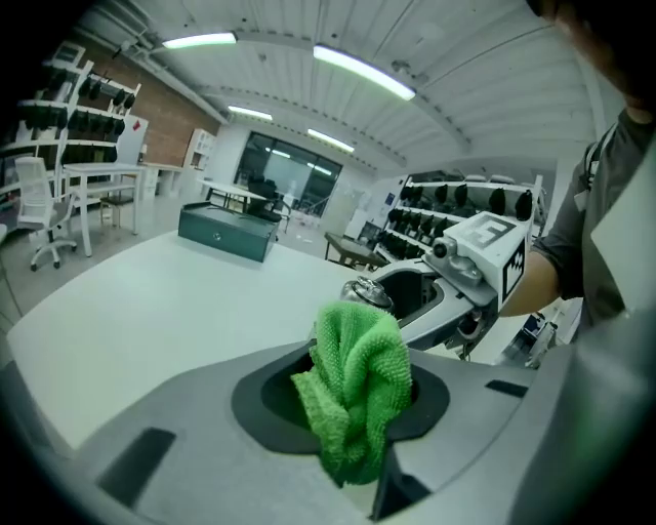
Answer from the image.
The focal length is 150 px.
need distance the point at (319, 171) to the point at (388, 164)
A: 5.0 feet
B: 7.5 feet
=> B
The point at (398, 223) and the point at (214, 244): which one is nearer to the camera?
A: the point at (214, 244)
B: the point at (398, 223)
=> A
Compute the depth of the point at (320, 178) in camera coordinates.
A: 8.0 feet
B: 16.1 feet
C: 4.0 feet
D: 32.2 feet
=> B
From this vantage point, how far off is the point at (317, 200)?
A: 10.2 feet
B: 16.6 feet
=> B
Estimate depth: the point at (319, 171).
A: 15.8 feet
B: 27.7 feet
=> A
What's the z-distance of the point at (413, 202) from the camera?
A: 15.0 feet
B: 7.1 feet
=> B
